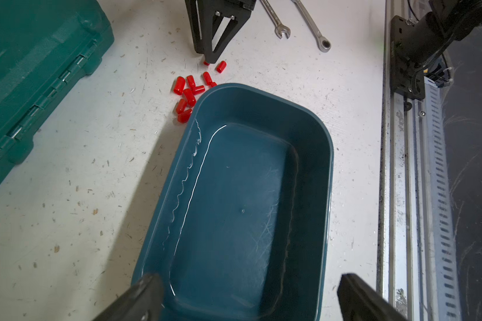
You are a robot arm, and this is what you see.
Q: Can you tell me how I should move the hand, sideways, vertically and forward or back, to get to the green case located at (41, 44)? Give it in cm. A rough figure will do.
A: Left by 21 cm, up by 11 cm, forward by 17 cm
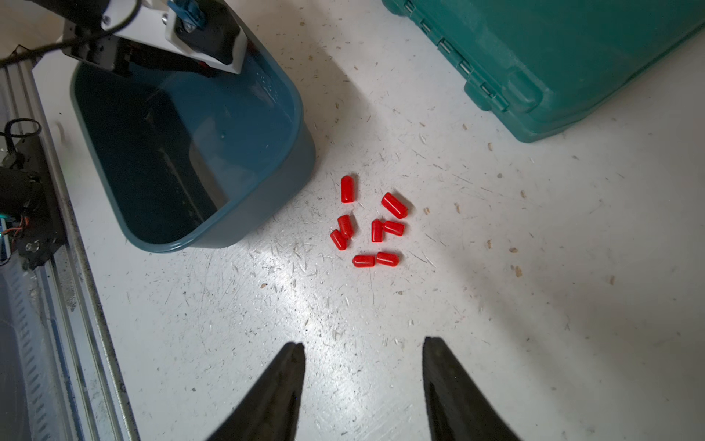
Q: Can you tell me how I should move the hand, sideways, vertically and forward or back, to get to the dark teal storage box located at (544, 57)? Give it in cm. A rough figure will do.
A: Right by 11 cm, up by 10 cm, forward by 11 cm
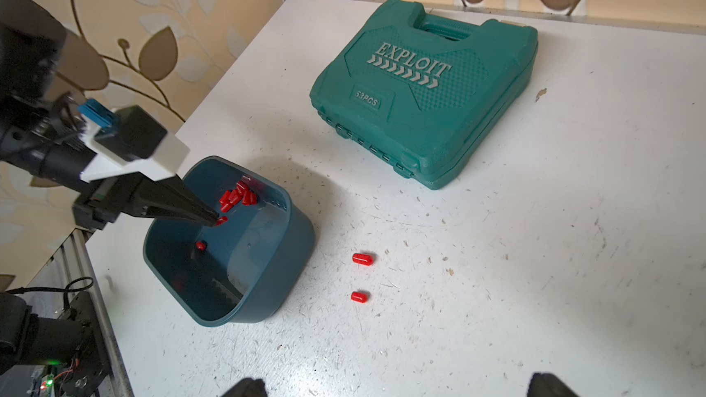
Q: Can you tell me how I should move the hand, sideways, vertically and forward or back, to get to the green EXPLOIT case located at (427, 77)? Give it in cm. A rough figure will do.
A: Right by 4 cm, up by 10 cm, forward by 29 cm
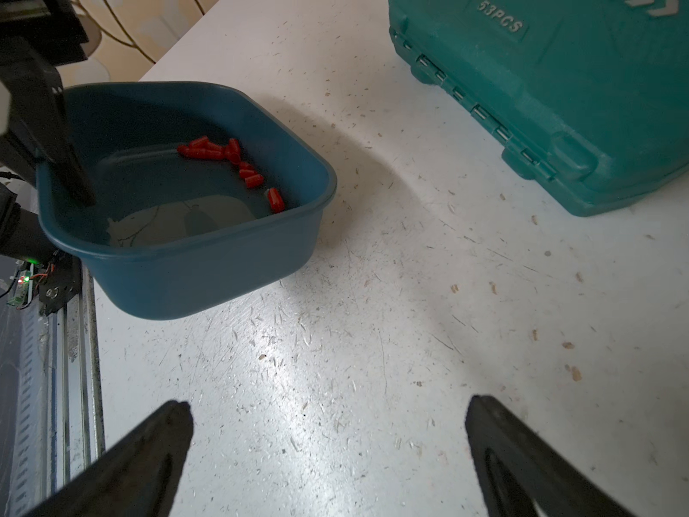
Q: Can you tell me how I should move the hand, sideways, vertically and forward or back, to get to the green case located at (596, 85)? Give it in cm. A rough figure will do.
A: Right by 15 cm, up by 9 cm, forward by 12 cm
